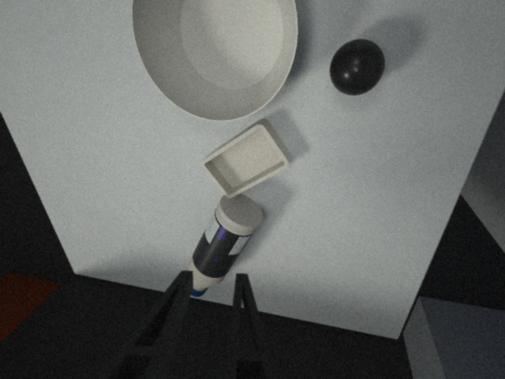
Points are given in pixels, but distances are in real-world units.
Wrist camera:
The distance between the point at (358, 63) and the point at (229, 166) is 17.1 centimetres.
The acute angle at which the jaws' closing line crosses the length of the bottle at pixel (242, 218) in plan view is 67 deg.
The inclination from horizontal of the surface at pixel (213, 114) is 82 deg.
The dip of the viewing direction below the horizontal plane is 57 deg.
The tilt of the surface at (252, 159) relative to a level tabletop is 0 deg.
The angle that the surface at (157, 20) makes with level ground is 71 deg.
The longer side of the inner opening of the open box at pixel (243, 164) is 7.9 centimetres.
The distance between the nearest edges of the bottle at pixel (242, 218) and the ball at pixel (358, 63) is 15.8 centimetres.
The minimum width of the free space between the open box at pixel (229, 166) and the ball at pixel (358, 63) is 7.2 centimetres.
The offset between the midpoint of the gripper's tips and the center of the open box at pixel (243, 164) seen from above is 8.1 centimetres.
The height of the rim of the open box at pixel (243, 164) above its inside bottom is 1.7 centimetres.
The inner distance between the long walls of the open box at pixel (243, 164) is 4.6 centimetres.
